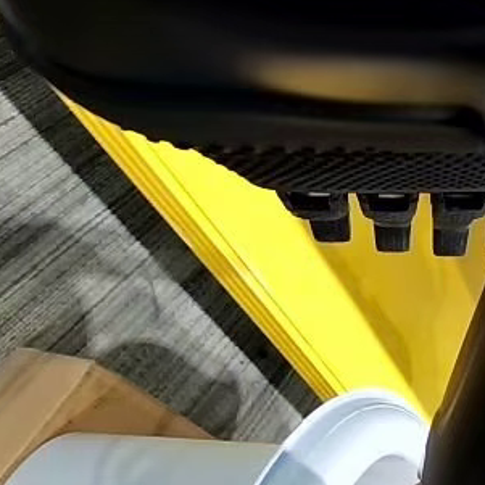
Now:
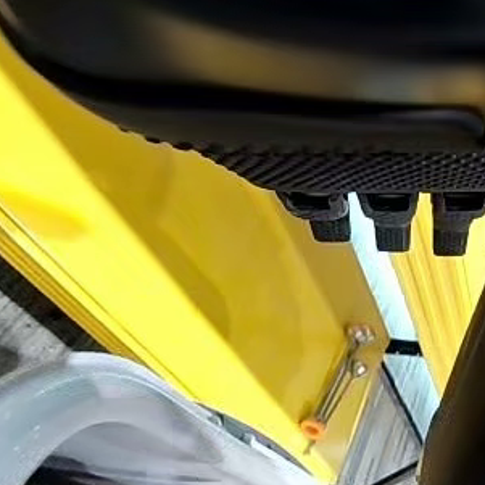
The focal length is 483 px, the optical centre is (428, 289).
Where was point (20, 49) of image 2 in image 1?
on the gripper
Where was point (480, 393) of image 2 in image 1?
on the gripper
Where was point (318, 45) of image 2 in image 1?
on the gripper
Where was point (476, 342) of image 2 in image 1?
on the gripper
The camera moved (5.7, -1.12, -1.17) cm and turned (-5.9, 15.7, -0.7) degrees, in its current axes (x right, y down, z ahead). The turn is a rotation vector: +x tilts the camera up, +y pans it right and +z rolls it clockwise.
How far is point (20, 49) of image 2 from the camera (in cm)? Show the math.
In image 1: it moves with the camera, so can't triangulate
Depth ≈ 5.3 cm
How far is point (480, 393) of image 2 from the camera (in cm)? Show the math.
In image 1: it moves with the camera, so can't triangulate
Depth ≈ 6.5 cm
